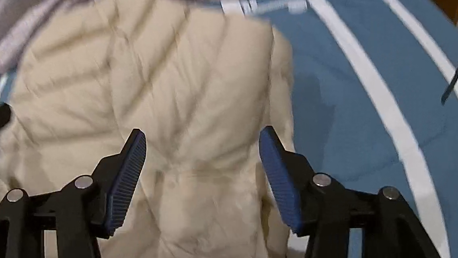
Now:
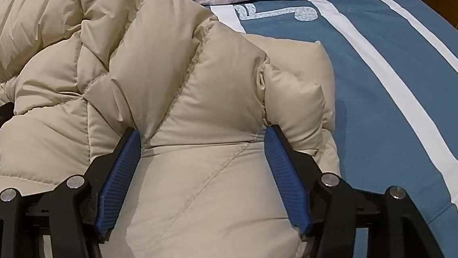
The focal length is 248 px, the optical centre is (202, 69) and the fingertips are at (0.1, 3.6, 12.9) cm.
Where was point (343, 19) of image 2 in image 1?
[329, 8]
